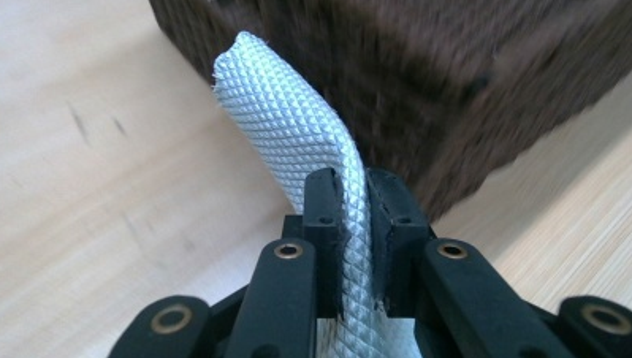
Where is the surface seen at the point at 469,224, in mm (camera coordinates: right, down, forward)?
(86, 25, 192)

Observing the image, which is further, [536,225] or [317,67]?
[536,225]

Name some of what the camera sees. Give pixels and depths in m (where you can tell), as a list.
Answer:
- basket [423, 59]
- cloth [289, 99]: 0.113 m

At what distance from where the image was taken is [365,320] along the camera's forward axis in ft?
0.266

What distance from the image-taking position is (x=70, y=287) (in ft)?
0.552

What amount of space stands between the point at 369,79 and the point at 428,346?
0.084 metres

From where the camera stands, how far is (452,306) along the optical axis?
0.059 m

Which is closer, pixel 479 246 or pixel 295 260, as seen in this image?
pixel 295 260

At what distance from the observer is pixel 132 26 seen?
0.276 meters

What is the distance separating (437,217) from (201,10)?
0.550 ft

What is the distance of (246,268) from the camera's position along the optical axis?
0.176 m

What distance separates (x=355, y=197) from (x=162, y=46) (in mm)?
240

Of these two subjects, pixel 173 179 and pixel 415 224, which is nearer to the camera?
pixel 415 224

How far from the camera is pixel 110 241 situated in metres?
0.181

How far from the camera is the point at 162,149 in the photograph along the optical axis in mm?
213

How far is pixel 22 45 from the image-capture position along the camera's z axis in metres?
0.261

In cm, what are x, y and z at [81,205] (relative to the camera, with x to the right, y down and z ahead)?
(-13.2, 1.5, 19.2)
